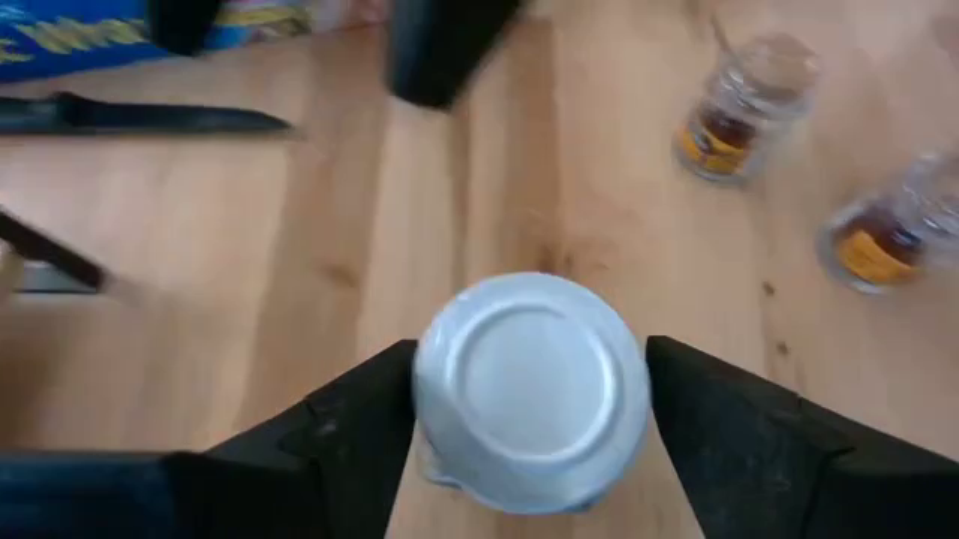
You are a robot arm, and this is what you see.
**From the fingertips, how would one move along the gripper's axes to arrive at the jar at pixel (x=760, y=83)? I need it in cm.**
Right: 10.1 cm; up: 6.1 cm; forward: 11.1 cm.

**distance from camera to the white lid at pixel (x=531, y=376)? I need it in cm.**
9.0 cm.

